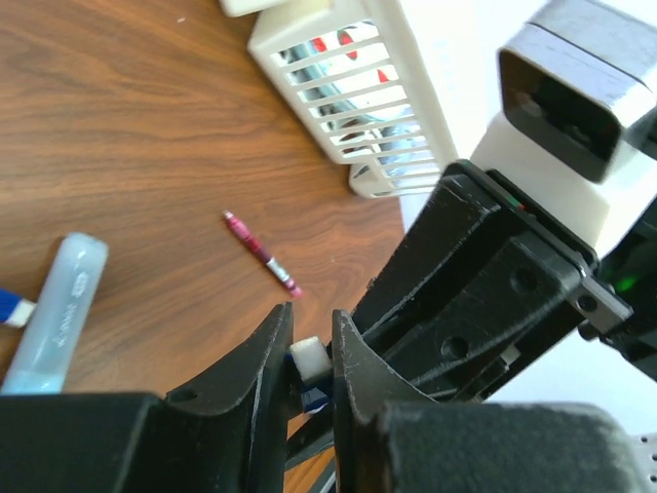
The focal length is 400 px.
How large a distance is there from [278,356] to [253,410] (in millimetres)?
33

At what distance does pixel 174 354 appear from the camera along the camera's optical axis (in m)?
0.272

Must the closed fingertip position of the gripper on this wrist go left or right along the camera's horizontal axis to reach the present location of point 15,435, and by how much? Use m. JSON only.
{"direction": "left", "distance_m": 0.016}

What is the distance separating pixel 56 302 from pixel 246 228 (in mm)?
170

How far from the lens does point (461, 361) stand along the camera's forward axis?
13.6cm

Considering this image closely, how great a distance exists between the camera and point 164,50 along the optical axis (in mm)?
289

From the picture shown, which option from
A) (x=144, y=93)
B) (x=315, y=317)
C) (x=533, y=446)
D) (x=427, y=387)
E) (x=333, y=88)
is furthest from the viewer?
(x=315, y=317)

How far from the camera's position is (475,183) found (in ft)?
0.470

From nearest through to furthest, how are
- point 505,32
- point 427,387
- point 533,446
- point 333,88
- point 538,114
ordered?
point 533,446
point 538,114
point 427,387
point 333,88
point 505,32

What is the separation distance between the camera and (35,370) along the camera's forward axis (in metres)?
0.186

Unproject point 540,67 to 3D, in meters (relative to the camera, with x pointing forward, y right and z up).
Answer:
(0.105, 0.055, 0.049)

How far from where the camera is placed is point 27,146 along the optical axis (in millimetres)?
206

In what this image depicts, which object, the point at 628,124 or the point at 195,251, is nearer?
the point at 628,124

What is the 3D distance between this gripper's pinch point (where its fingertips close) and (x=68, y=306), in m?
0.138

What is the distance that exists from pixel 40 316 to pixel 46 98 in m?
0.119

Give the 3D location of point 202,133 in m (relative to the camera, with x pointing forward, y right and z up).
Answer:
(0.315, -0.105, 0.092)

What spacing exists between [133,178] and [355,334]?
0.696 ft

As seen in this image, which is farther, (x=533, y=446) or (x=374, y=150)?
(x=374, y=150)

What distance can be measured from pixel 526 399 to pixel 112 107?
778mm

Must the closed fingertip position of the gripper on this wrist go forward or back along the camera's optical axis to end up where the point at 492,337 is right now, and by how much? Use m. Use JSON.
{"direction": "back", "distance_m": 0.018}

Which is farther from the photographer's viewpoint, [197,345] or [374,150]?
[374,150]

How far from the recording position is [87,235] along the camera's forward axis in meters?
0.218

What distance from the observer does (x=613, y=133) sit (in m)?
0.102

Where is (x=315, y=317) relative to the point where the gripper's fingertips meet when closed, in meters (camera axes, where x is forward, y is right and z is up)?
(0.285, -0.013, -0.049)

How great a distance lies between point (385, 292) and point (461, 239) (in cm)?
3.4

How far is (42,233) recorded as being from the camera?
8.20 inches

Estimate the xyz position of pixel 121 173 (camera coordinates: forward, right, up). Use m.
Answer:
(0.251, -0.135, 0.049)
